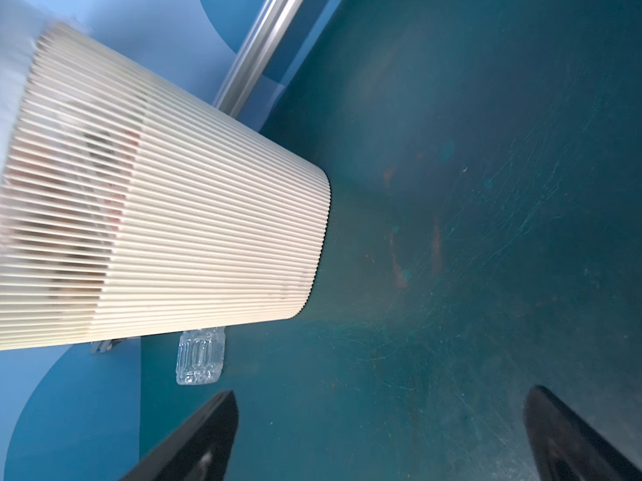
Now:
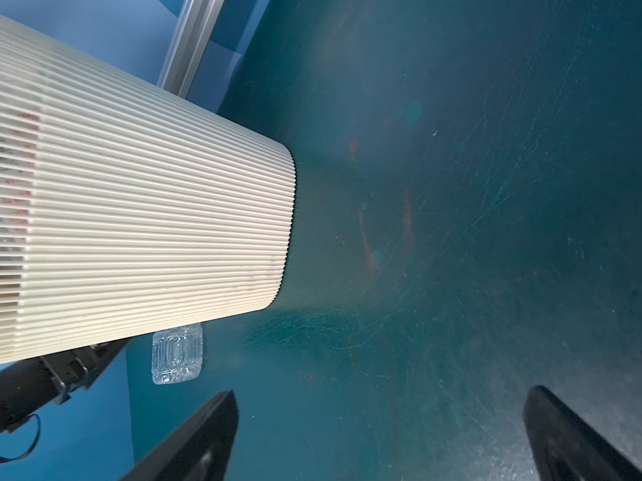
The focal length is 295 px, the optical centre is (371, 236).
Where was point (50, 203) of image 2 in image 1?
[138, 207]
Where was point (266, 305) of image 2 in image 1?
[293, 315]
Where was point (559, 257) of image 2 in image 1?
[576, 286]
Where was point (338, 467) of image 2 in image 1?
[355, 475]
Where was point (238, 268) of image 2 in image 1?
[275, 277]
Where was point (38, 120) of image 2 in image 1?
[138, 138]
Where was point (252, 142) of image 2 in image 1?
[297, 165]
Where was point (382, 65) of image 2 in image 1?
[418, 107]
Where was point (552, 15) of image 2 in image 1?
[574, 79]
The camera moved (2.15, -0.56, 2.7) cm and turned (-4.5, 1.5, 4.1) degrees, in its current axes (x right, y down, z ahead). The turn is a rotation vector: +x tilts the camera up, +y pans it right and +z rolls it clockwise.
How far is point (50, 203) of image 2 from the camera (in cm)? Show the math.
Match in image 1: (138, 207)
Lens distortion: small
With the camera's turn undone = (138, 207) rotated by (4.5, -1.5, -4.1) degrees = (121, 200)
Parallax in x = 121 − 50 = 71 px
Pixels from centre = 121 − 371 = -250 px
Depth = (focal length × move right − pixels from centre × move ahead) ÷ parallax = (295 × 2.15 − (-250) × 2.7) ÷ 71 = (634.25 − (-675)) ÷ 71 = 1309.25 ÷ 71 = 18.4 cm
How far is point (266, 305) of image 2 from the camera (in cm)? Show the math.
Match in image 1: (293, 315)
Lens distortion: small
With the camera's turn undone = (293, 315) rotated by (4.5, -1.5, -4.1) degrees = (291, 297)
Parallax in x = 291 − 266 = 25 px
Pixels from centre = 291 − 371 = -80 px
Depth = (focal length × move right − pixels from centre × move ahead) ÷ parallax = (295 × 2.15 − (-80) × 2.7) ÷ 25 = (634.25 − (-216)) ÷ 25 = 850.25 ÷ 25 = 34.0 cm
